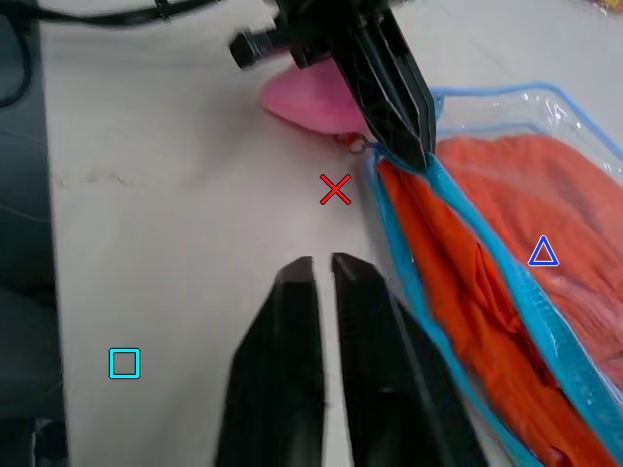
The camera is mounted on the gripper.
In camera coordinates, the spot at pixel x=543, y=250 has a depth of 19.2 cm.
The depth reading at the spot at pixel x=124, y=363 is 14.5 cm.
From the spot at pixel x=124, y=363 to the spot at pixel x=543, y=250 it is 20.0 cm.
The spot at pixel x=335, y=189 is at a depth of 22.0 cm.
